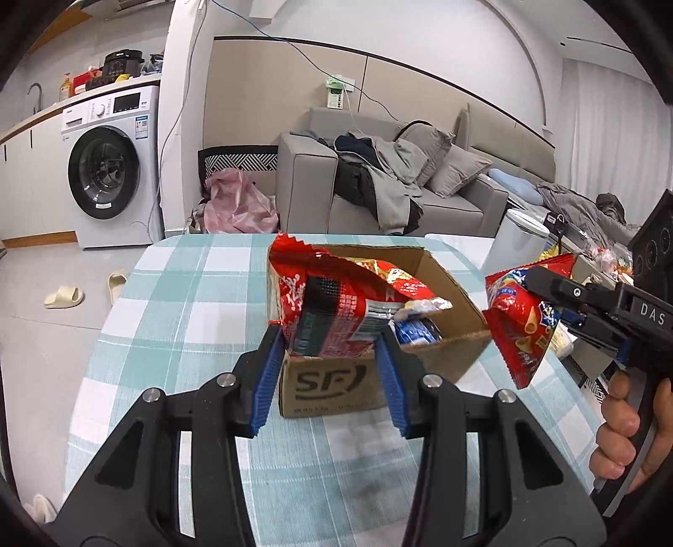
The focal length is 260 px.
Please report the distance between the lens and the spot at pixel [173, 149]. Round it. 100 cm
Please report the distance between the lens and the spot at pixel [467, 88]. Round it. 166 cm
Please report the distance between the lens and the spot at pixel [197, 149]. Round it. 137 cm
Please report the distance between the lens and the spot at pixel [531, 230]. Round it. 48 cm
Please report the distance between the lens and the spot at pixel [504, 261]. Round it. 55 cm
